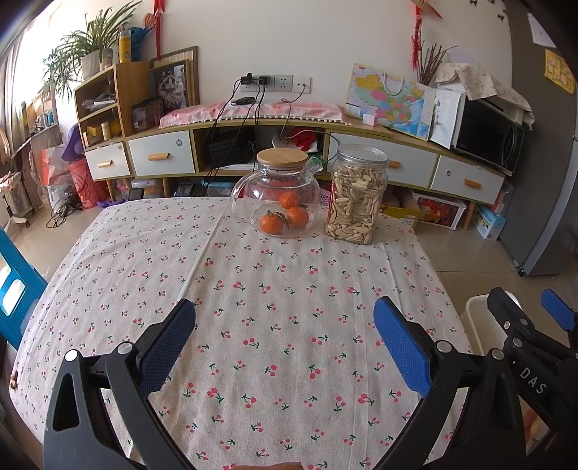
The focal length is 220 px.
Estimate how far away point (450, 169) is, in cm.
74.2
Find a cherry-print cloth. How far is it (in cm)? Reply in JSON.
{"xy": [285, 371], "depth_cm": 21.1}
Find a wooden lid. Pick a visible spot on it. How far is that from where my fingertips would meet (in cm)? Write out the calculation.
Where the fingertips would meet: pixel (284, 297), depth: about 13.1 cm
Wooden lid: pixel (271, 157), depth: about 33.8 cm
Ahead = object depth - fingertip depth = 33.8 - 13.1 = 20.7 cm
Right of the fingertips: about -2.0 cm
Down from the fingertips: about -16.5 cm
Distance = sqrt(ahead^2 + right^2 + down^2) = sqrt(20.7^2 + (-2.0)^2 + (-16.5)^2) = 26.5 cm
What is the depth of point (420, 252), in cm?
36.6
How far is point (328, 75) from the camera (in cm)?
81.9
